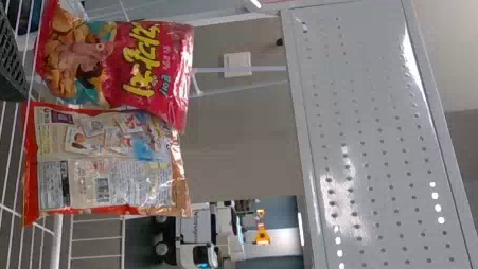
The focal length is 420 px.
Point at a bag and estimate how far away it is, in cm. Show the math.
Position in the image: (107, 65)
Endpoints: (38, 47), (189, 79)
Apparent size = √((189 − 38)² + (79 − 47)²) = 154 px
Real size ≈ 21.4 cm
Depth = focal length × real size ÷ apparent size = 420 × 21.4 ÷ 154 = 58.4 cm
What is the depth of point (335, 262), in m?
0.507
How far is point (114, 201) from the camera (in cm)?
52.0
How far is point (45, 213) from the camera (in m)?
0.492
